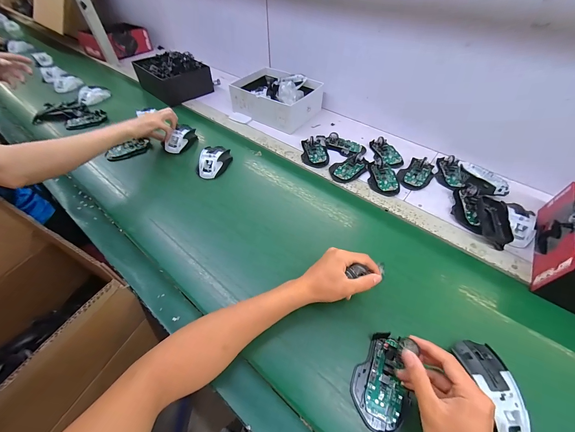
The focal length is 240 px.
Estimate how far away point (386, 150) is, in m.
0.652
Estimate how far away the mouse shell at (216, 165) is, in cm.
62.5
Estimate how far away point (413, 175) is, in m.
0.589
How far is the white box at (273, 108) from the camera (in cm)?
78.6
